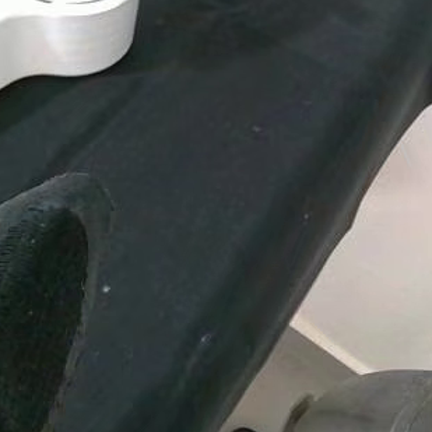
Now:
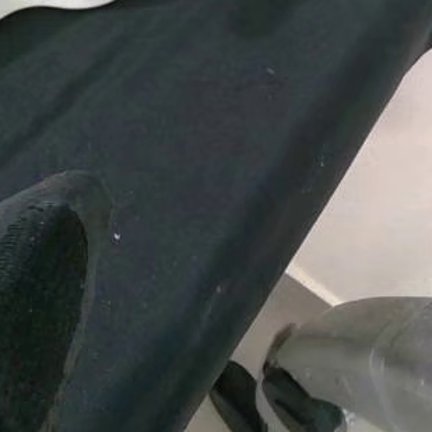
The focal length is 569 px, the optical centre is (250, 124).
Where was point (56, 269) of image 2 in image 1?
on the gripper
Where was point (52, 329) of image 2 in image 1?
on the gripper
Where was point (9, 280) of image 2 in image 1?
on the gripper
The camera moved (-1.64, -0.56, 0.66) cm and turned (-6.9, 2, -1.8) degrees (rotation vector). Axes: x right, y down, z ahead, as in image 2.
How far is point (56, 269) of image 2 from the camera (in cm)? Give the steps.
In image 1: it moves with the camera, so can't triangulate
Depth ≈ 7.8 cm
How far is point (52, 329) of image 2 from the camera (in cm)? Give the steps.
In image 1: it moves with the camera, so can't triangulate
Depth ≈ 7.3 cm
